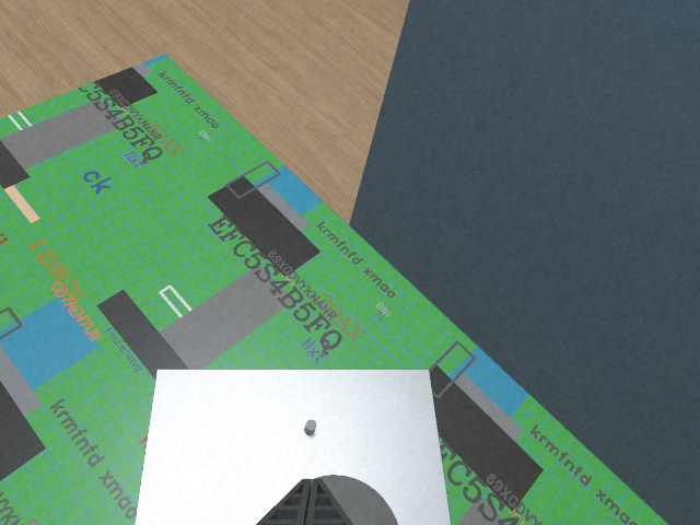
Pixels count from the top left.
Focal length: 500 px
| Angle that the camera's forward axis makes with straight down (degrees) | 33 |
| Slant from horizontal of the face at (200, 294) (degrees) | 0 |
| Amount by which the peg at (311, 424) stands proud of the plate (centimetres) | 1 |
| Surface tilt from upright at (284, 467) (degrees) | 90 |
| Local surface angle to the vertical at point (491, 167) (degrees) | 0 |
